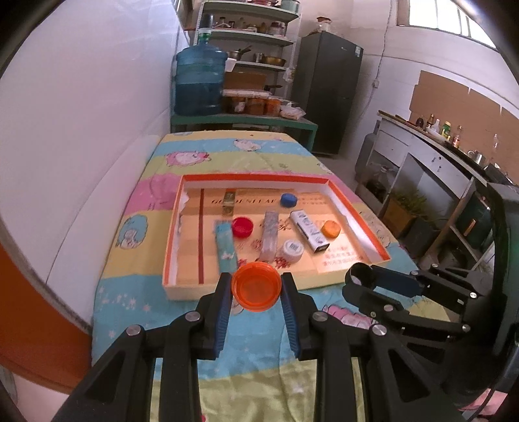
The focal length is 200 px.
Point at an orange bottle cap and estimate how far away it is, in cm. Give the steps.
Location: (256, 286)
Edge pixels: (256, 261), (256, 312)
Apparent size = 312 − 261 = 51 px
Actual size ≈ 3.1 cm
Distance = focal length × actual size / apparent size = 200 × 3.1 / 51 = 12.2 cm
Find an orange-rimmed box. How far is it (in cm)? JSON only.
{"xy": [346, 203], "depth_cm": 34.8}
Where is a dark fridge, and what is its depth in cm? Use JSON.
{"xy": [328, 91], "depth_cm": 163.4}
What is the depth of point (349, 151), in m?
2.138
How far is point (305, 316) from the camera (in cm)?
7.7
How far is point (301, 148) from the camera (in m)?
0.648
